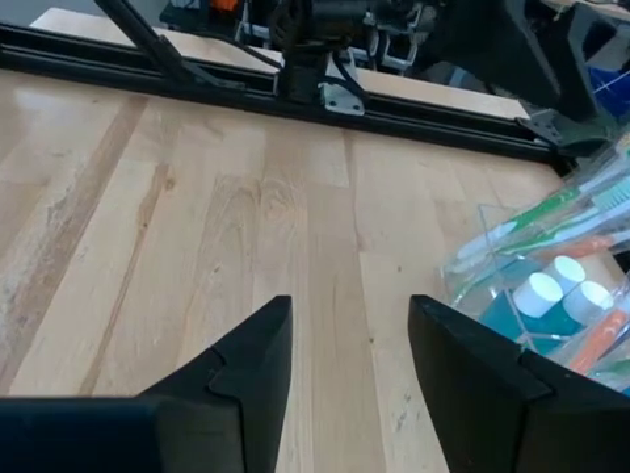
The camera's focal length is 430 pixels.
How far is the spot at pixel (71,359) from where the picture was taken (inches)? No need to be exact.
11
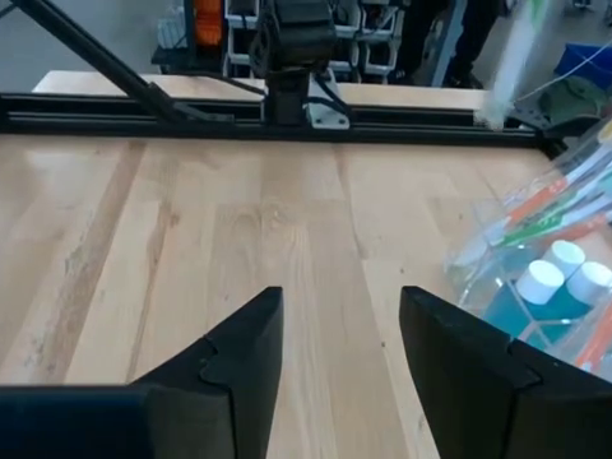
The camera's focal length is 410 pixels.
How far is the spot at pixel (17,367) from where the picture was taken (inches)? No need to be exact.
11
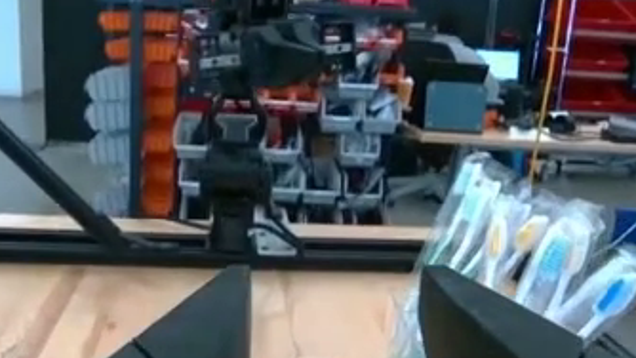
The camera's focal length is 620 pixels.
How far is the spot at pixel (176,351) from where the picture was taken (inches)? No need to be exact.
3
